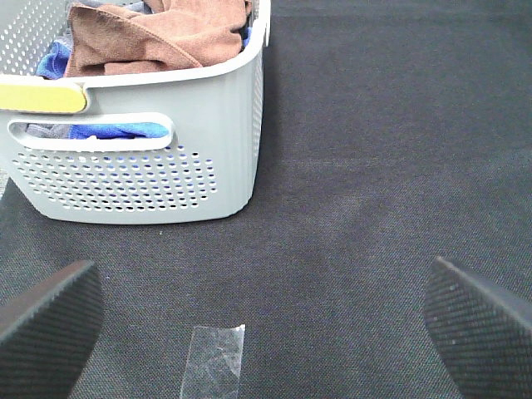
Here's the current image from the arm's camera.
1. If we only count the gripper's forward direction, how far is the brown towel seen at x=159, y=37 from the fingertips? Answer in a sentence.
Along where the gripper points, the separation between its tips and the brown towel seen at x=159, y=37 is 35 cm.
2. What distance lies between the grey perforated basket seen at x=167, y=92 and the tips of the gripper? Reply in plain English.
Straight-line range from the fingertips to the grey perforated basket seen at x=167, y=92: 19 cm.
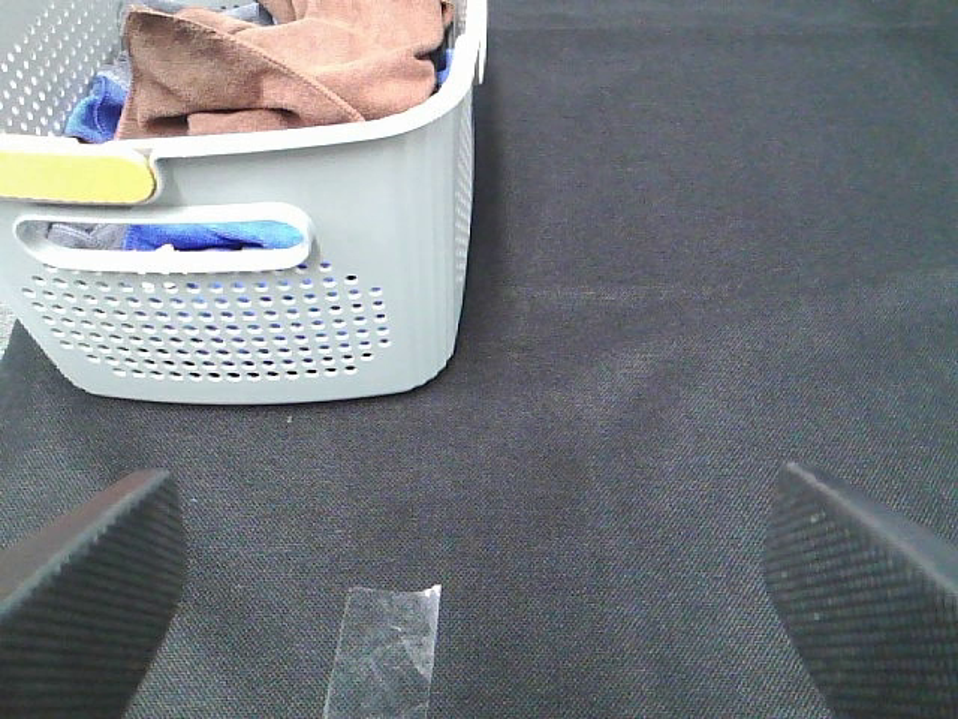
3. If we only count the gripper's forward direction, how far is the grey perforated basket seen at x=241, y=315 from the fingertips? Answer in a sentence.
Along where the gripper points, the separation between its tips and the grey perforated basket seen at x=241, y=315 is 23 cm.
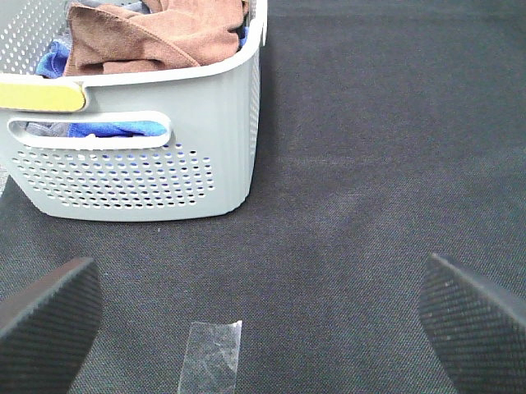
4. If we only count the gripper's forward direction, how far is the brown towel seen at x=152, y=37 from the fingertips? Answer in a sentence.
Along where the gripper points, the separation between its tips and the brown towel seen at x=152, y=37 is 36 cm.
